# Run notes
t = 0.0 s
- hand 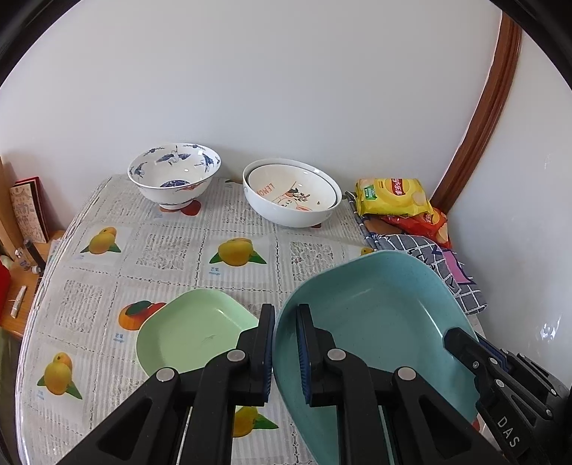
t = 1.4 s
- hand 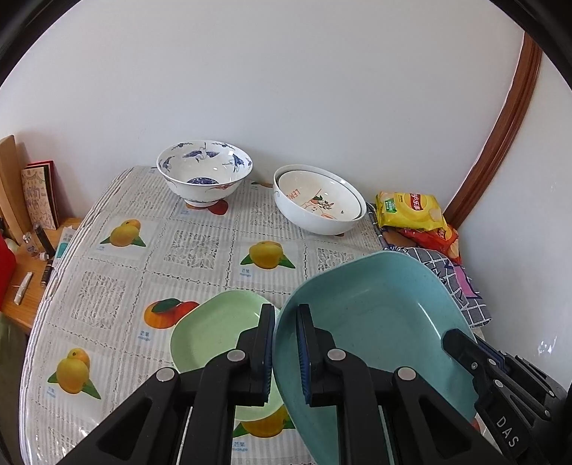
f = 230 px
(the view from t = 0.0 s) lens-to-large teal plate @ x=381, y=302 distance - 6 in
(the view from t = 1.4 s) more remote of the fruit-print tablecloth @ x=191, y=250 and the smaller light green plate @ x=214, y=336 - The fruit-print tablecloth
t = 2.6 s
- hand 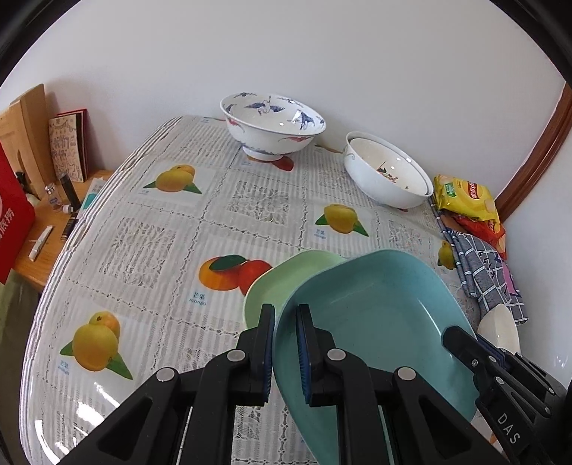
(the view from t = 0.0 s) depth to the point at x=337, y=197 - 17 in
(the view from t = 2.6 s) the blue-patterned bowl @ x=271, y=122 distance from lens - 16 in
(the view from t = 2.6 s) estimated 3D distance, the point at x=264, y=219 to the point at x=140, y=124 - 17 in
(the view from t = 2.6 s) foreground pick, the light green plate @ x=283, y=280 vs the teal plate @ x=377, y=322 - The teal plate
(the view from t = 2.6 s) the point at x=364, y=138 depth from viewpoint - 17 in
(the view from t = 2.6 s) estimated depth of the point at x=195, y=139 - 15 in
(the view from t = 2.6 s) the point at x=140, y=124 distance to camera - 17 in
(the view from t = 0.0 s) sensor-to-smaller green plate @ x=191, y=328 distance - 10 in
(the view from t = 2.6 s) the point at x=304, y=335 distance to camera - 4 in
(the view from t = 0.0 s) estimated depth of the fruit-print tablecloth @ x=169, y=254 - 13 in
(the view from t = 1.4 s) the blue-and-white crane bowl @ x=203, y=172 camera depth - 18 in
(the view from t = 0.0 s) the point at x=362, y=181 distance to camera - 21 in
